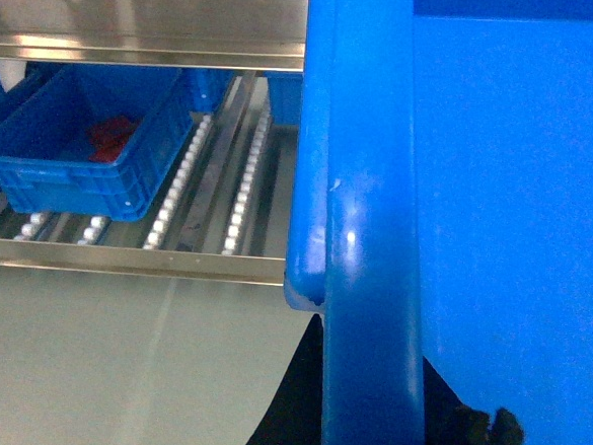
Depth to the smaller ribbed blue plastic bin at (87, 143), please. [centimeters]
Close to 109.4 centimeters.

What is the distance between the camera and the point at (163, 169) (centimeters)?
About 100.0 centimeters.

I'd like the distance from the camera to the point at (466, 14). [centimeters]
It's 26.6 centimeters away.

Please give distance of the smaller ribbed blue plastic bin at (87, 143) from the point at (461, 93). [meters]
Around 1.072 meters.

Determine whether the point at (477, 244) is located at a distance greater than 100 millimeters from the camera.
Yes

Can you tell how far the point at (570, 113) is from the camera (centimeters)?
It's 24.3 centimeters away.

